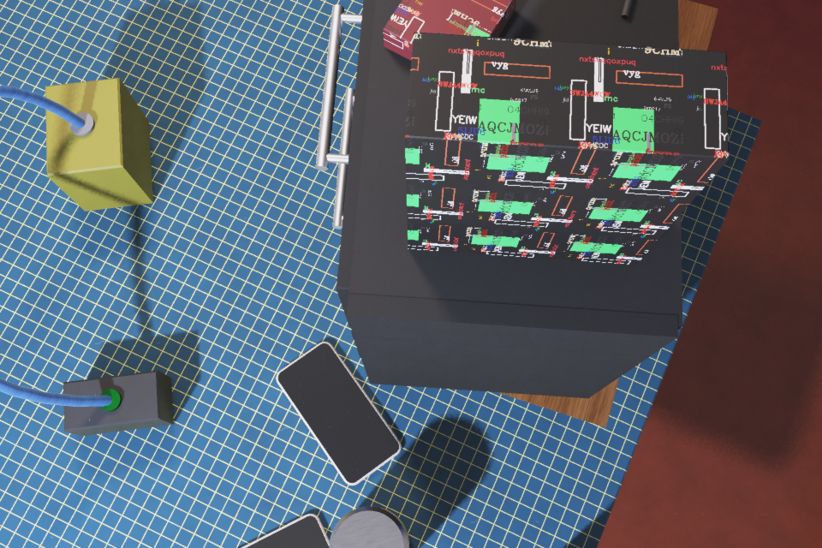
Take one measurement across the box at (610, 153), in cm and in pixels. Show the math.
Physical size ≈ 16.7 cm
Endpoints: (405, 140), (726, 161)
Size in the image = sqrt((726 - 405)^2 + (161 - 140)^2) = 322 px
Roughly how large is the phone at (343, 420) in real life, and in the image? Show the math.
Physical size ≈ 14.7 cm
Endpoints: (299, 357), (377, 468)
Size in the image = sqrt((377 - 299)^2 + (468 - 357)^2) = 136 px
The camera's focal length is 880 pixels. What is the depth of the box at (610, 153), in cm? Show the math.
Depth = focal length * physical size / size in the image = 880 * 16.7 / 322 = 45.6 cm
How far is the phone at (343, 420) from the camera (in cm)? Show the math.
Depth = focal length * physical size / size in the image = 880 * 14.7 / 136 = 95.1 cm
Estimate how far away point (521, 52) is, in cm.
47.0
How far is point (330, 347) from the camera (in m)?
0.966
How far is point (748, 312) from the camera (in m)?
1.857
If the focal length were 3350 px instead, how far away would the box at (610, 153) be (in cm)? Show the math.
Depth = focal length * physical size / size in the image = 3350 * 16.7 / 322 = 173.7 cm
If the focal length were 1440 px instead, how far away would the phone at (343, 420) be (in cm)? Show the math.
Depth = focal length * physical size / size in the image = 1440 * 14.7 / 136 = 155.6 cm
